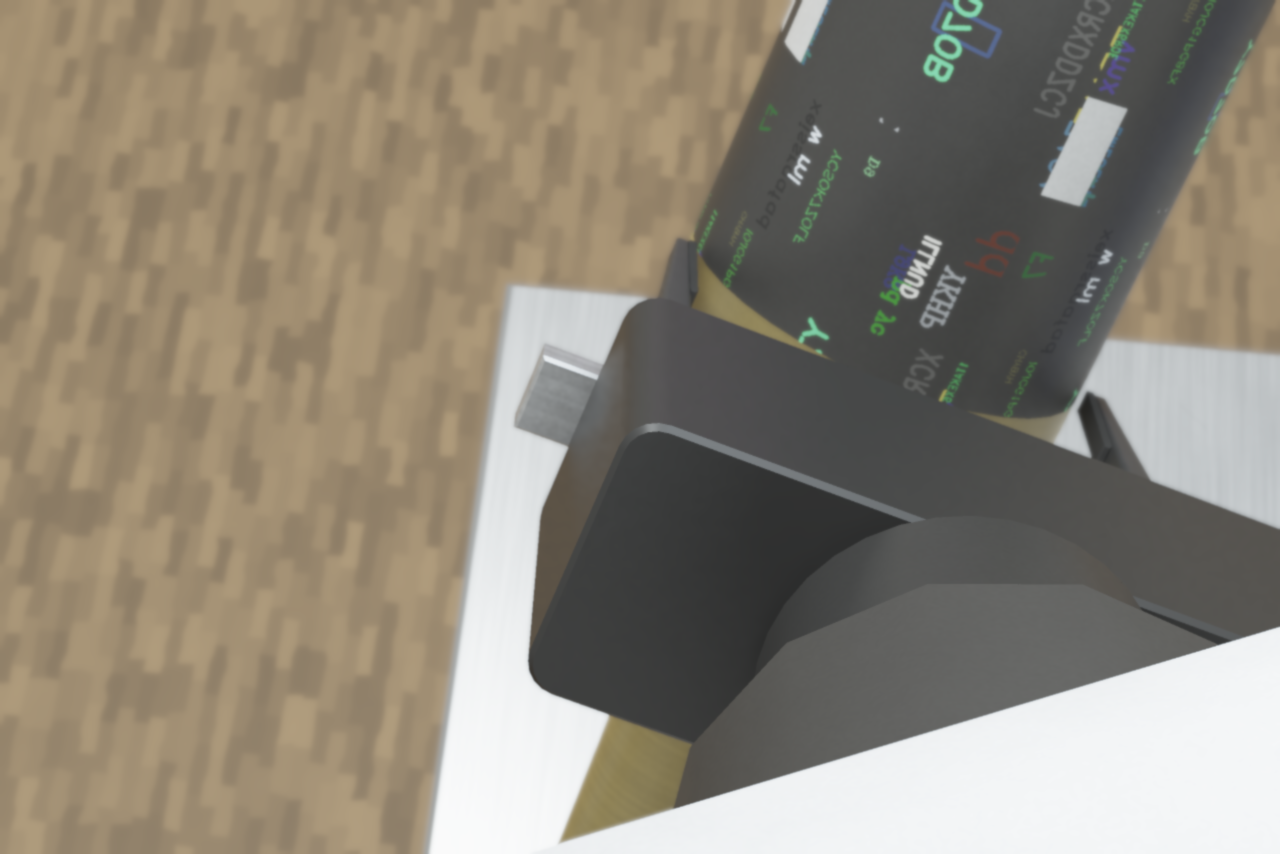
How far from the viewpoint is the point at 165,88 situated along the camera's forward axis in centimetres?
179.8

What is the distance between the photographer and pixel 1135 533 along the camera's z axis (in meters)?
0.432

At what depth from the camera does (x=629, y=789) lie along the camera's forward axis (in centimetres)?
57.3

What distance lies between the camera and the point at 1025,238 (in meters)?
0.501

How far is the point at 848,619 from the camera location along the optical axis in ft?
1.176

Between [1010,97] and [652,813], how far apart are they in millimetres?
163

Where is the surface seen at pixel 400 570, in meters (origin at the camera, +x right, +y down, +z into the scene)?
(-0.131, 0.078, 1.638)

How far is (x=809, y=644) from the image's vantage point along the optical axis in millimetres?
358

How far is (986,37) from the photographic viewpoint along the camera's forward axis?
19.20 inches

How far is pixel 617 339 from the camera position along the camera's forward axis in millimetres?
442

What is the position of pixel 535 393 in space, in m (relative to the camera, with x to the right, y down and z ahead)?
(-0.016, -0.005, 0.450)

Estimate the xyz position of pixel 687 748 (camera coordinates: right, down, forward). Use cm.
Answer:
(0.9, 6.1, 56.6)

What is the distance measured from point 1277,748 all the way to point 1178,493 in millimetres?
167

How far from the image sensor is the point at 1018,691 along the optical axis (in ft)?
1.093

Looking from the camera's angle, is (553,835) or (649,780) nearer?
(649,780)

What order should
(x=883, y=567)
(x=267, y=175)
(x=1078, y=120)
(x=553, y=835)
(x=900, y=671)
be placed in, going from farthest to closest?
(x=267, y=175), (x=553, y=835), (x=1078, y=120), (x=883, y=567), (x=900, y=671)

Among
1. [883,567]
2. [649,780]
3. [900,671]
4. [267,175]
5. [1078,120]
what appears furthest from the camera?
[267,175]

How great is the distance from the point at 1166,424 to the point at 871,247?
0.283m

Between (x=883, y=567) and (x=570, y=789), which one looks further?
(x=570, y=789)

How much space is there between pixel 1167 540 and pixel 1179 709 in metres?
0.137

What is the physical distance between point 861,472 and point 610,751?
17.7cm

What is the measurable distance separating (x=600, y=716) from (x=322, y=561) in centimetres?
92.9

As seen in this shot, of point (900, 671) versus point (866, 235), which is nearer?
point (900, 671)
